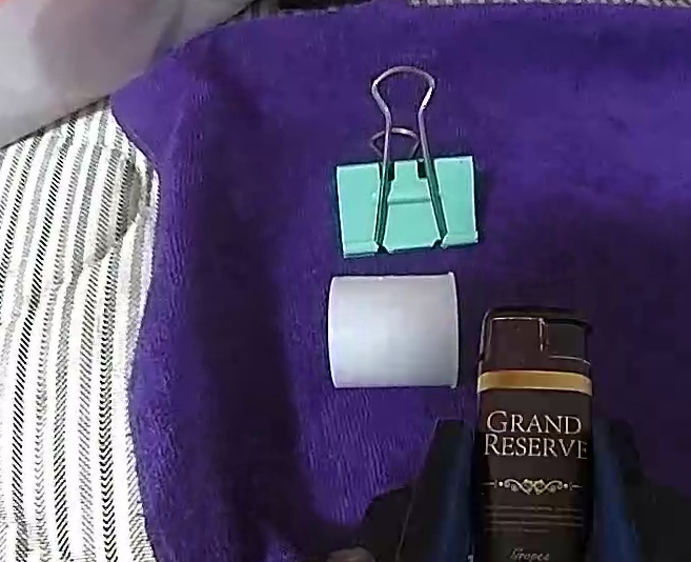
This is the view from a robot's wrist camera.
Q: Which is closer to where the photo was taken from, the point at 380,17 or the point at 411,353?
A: point at 411,353
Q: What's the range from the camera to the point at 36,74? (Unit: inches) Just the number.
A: 8.3
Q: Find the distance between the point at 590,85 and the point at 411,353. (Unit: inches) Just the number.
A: 5.5
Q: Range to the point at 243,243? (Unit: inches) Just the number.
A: 7.3
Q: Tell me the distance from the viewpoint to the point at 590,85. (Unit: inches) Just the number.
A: 8.8
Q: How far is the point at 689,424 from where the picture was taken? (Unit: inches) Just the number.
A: 6.1
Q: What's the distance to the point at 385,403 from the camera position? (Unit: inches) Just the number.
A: 6.7
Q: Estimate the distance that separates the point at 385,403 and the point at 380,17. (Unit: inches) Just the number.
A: 5.2
